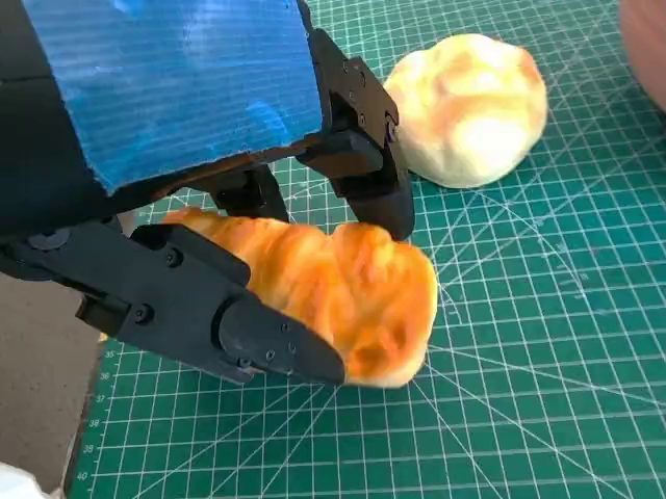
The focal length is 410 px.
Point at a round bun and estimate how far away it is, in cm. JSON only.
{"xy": [475, 103], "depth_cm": 17.5}
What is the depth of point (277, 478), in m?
0.15
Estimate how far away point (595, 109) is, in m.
0.22
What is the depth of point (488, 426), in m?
0.15
